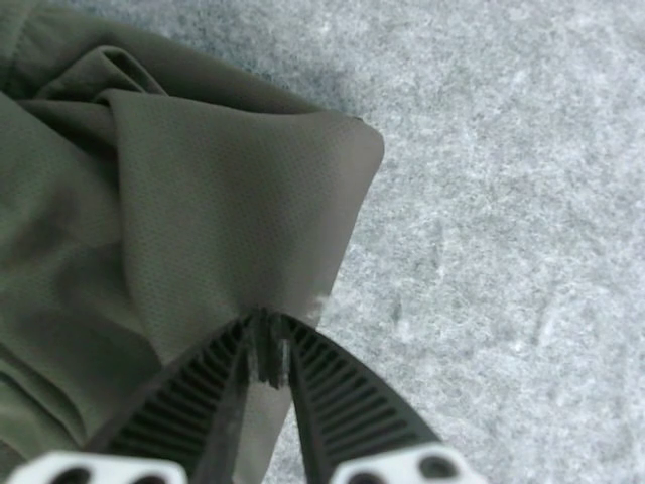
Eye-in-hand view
[request] Length of the straight line joining pixel (385, 411) and pixel (296, 356) in centimetres?
[reply] about 2.6 cm
[request] Depth check: which is nearer the camera, pixel (478, 451) or pixel (296, 356)?
[reply] pixel (296, 356)
[request] Depth of pixel (553, 156) from the viewer in centimetres?
[reply] about 16.4 cm
[request] How far off is pixel (138, 162) from whoever took this picture in centimetres?
[reply] about 12.8 cm
[request] Tell me how far into the scene pixel (380, 305) sits, measured from the camera. Measure in centimetres.
[reply] about 16.8 cm
[request] Say whether pixel (466, 325) is located less than 34 cm from the camera that shot this.
[reply] yep
[request] What's the distance between pixel (138, 162) and pixel (478, 451) in centimetres?
[reply] about 15.5 cm
[request] Depth to pixel (385, 411), please. Measure in centimetres.
[reply] about 8.9 cm
